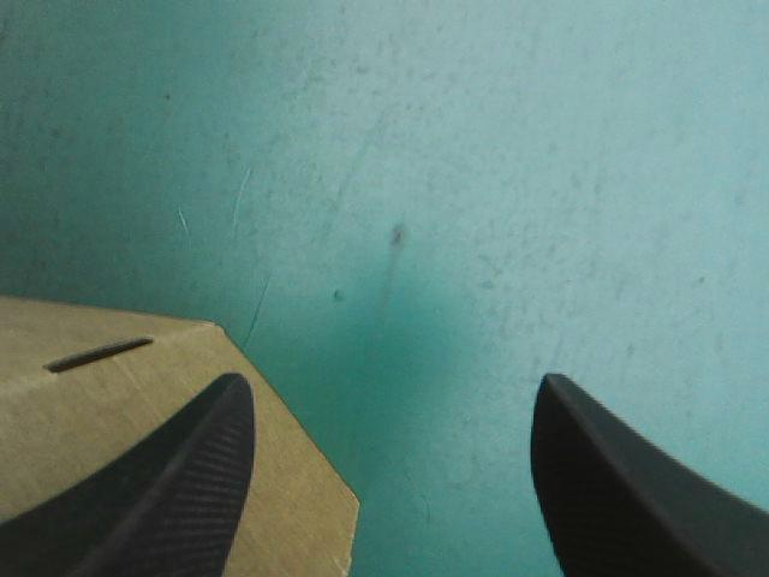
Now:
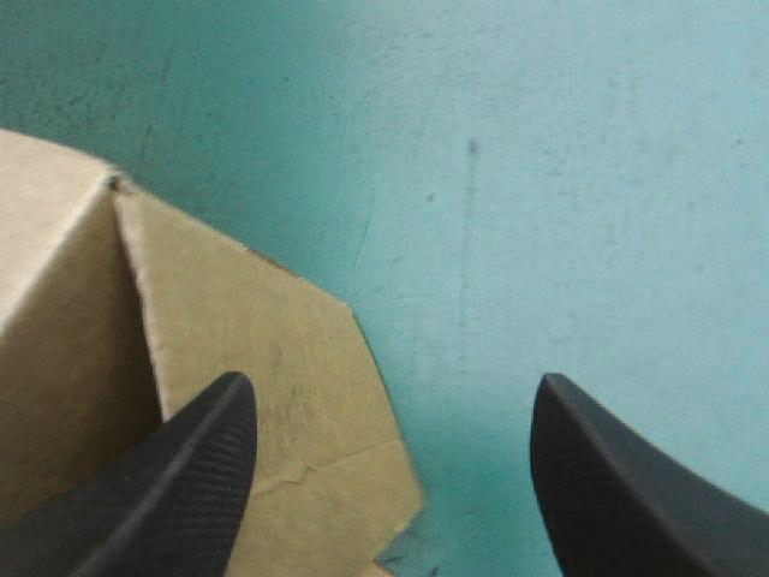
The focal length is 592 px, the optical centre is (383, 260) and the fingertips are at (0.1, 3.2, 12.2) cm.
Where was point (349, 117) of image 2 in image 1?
[246, 167]
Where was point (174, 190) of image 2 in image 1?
[6, 234]
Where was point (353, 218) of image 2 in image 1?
[239, 306]
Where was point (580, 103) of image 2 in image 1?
[534, 201]
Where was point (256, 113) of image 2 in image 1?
[122, 140]
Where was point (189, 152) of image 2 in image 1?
[26, 183]
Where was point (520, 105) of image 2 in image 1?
[462, 190]
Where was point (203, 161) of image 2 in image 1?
[45, 199]
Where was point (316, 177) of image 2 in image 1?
[197, 243]
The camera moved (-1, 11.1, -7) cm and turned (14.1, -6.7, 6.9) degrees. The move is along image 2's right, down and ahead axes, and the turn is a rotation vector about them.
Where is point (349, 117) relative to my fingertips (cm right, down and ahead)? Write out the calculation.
In image 1: (246, 167)
Lens distortion: small
Without the rotation = (246, 167) rotated by (-14.1, 6.7, -6.9) degrees = (317, 326)
Disparity in y = 326 - 117 = 209 px
Pixels from centre = 326 - 260 = 66 px
Depth = (focal length * move down - pixels from centre * move ahead) / disparity = (592 * 11.1 - 66 * (-7)) / 209 = (6571.2 - (-462)) / 209 = 7033.2 / 209 = 33.7 cm
Right of the camera = (x - centre x) * depth / focal length = (349 - 383) * 33.7 / 592 = -1.9 cm
Down from the camera = (y - centre y) * depth / focal length = (117 - 260) * 33.7 / 592 = -8.1 cm
Offset = (right, down, depth) - fingertips = (-1.9, -8.1, 33.7) - (0.1, 3.2, 12.2) = (-2.0, -11.3, 21.5) cm
Between the fingers? no
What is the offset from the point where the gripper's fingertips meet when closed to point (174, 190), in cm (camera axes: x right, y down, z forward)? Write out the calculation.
In image 1: (6, 234)
Lens distortion: small
Without the rotation = (6, 234) rotated by (-14.1, 6.7, -6.9) degrees = (96, 418)
Disparity in y = 418 - 190 = 228 px
Pixels from centre = 418 - 260 = 158 px
Depth = (focal length * move down - pixels from centre * move ahead) / disparity = (592 * 11.1 - 158 * (-7)) / 228 = (6571.2 - (-1106)) / 228 = 7677.2 / 228 = 33.7 cm
Right of the camera = (x - centre x) * depth / focal length = (174 - 383) * 33.7 / 592 = -11.9 cm
Down from the camera = (y - centre y) * depth / focal length = (190 - 260) * 33.7 / 592 = -4.0 cm
Offset = (right, down, depth) - fingertips = (-11.9, -4.0, 33.7) - (0.1, 3.2, 12.2) = (-12.0, -7.2, 21.5) cm
Between the fingers? no
